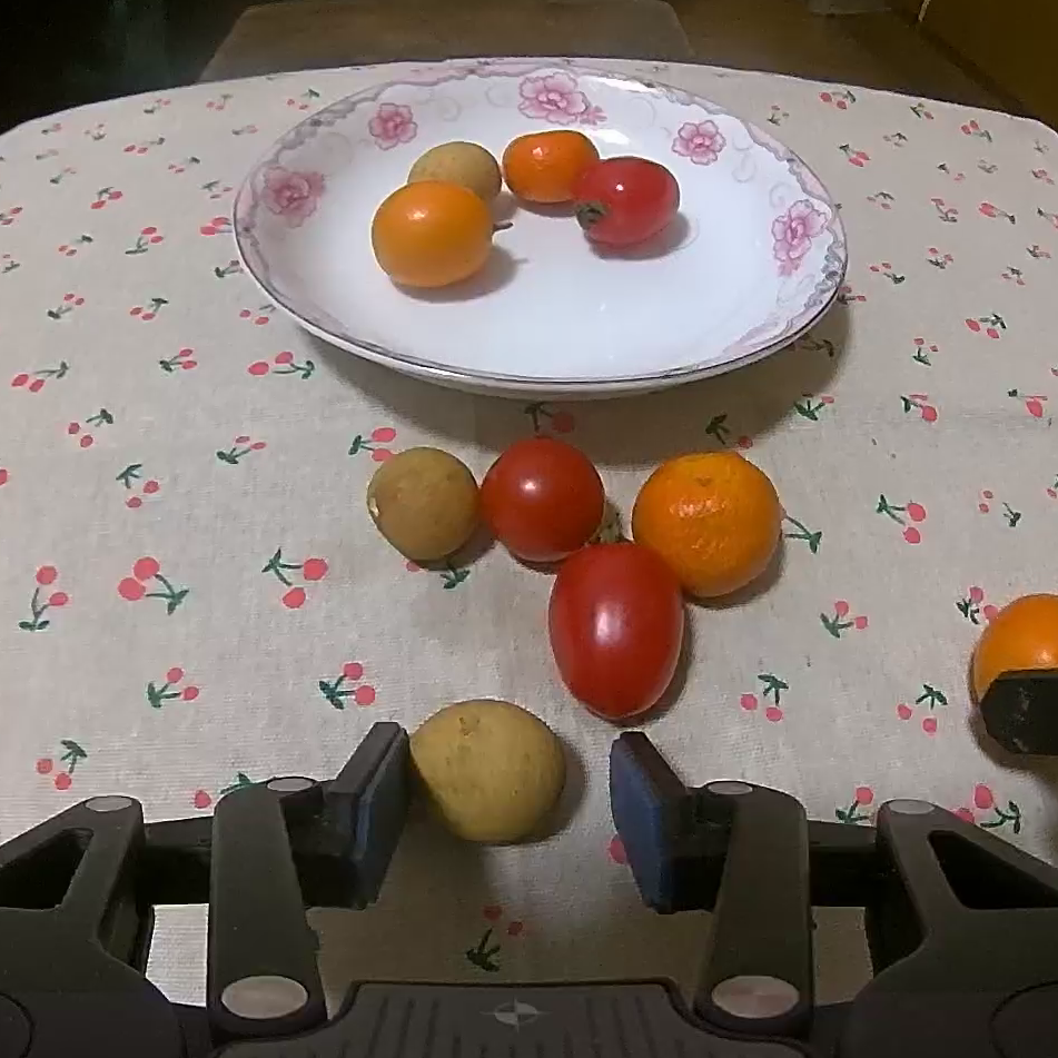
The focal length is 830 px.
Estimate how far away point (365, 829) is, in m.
0.111
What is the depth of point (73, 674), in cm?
17.9
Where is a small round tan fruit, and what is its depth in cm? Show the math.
Pixel: (490, 760)
Opposite edges: (457, 703), (529, 833)
Size in the image = sqrt((529 - 457)**2 + (833 - 703)**2) = 149 px
True size ~ 2.9 cm
Depth = focal length * true size / size in the image = 830 * 2.9 / 149 = 16.2 cm
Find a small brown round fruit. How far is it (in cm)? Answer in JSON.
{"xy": [458, 162], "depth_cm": 25.1}
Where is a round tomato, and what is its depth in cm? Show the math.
Pixel: (613, 604)
Opposite edges: (616, 543), (616, 720)
Size in the image = 720 - 543 = 177 px
True size ~ 3.7 cm
Depth = focal length * true size / size in the image = 830 * 3.7 / 177 = 17.4 cm
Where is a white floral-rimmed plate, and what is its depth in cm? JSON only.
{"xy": [557, 318], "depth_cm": 24.4}
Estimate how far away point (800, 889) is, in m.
0.079
